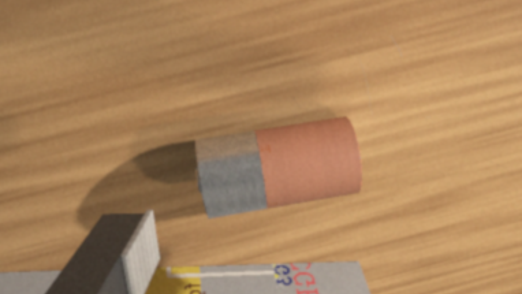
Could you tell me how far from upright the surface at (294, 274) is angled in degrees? about 0 degrees
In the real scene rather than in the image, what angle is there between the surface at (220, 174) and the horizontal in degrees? about 44 degrees
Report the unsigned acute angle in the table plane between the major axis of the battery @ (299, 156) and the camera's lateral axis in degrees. about 5 degrees
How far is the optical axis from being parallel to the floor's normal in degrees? about 39 degrees
